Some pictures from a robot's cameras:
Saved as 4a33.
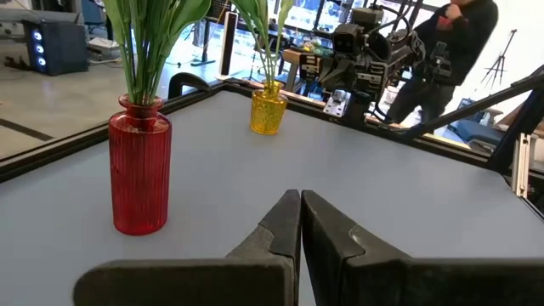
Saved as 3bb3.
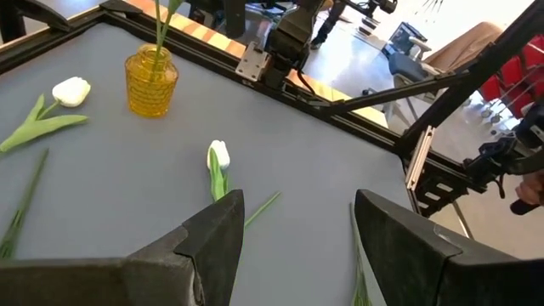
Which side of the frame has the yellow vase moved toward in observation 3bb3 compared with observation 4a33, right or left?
Left.

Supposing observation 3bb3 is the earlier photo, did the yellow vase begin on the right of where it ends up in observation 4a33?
No.

